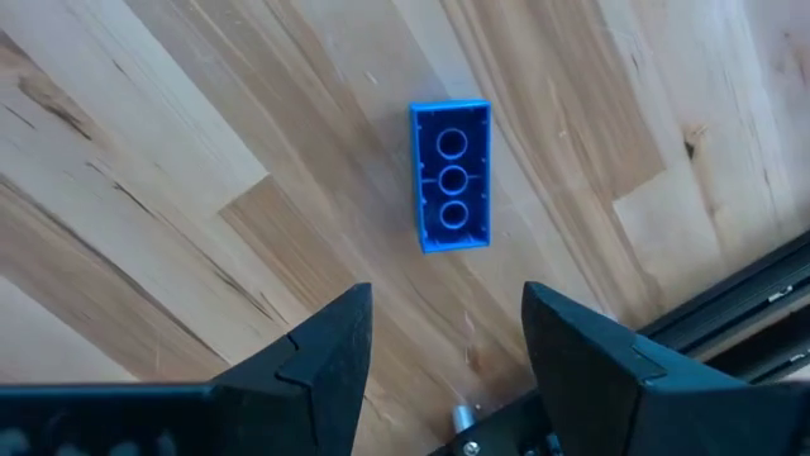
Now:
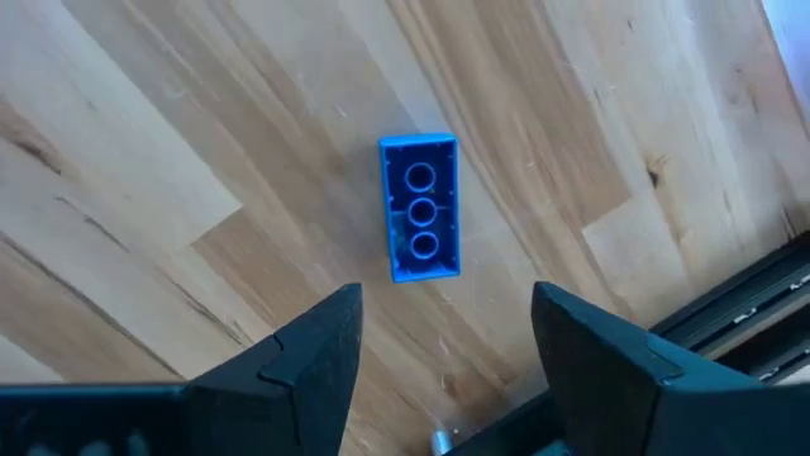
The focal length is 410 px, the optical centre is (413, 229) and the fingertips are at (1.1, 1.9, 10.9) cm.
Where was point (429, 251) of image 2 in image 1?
[459, 221]
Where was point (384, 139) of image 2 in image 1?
[415, 104]
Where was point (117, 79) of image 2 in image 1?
[145, 40]
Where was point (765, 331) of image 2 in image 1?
[798, 311]
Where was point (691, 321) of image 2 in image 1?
[724, 298]
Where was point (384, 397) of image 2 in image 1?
[409, 373]
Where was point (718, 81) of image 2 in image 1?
[763, 46]
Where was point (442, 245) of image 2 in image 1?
[472, 214]
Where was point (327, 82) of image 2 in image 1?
[357, 46]
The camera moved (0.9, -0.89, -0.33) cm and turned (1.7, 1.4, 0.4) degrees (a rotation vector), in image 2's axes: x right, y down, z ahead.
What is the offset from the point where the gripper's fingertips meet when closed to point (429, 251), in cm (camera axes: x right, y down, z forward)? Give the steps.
In image 1: (459, 221)
Lens distortion: small
With the camera's turn undone = (459, 221) rotated by (-1.7, -1.4, -0.4) degrees = (449, 233)
Parallax in x = 449 - 429 = 20 px
Pixels from centre = 449 - 413 = 36 px
Depth = (focal length · move right - pixels from centre · move ahead) / parallax = (410 · 0.9 - 36 · (-0.33)) / 20 = (369 - (-11.88)) / 20 = 380.88 / 20 = 19.0 cm
Right of the camera = (x - centre x) · depth / focal length = (429 - 413) · 19.0 / 410 = 0.7 cm
Down from the camera = (y - centre y) · depth / focal length = (251 - 229) · 19.0 / 410 = 1.0 cm
Offset = (right, down, depth) - fingertips = (0.7, 1.0, 19.0) - (1.1, 1.9, 10.9) = (-0.4, -0.9, 8.1) cm
Would closing now pinch that exact spot? no
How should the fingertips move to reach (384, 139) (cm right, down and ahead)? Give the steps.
In image 1: (415, 104)
Lens distortion: small
With the camera's turn undone = (415, 104) rotated by (-1.7, -1.4, -0.4) degrees = (404, 117)
Parallax in y = 117 - 139 = -22 px
Pixels from centre = 117 - 229 = -112 px
Depth = (focal length · move down - pixels from centre · move ahead) / parallax = (410 · (-0.89) - (-112) · (-0.33)) / (-22) = (-364.9 - 36.96) / (-22) = -401.86 / (-22) = 18.3 cm
Right of the camera = (x - centre x) · depth / focal length = (384 - 413) · 18.3 / 410 = -1.3 cm
Down from the camera = (y - centre y) · depth / focal length = (139 - 229) · 18.3 / 410 = -4.0 cm
Offset = (right, down, depth) - fingertips = (-1.3, -4.0, 18.3) - (1.1, 1.9, 10.9) = (-2.4, -5.9, 7.4) cm
Would closing now pinch that exact spot? no
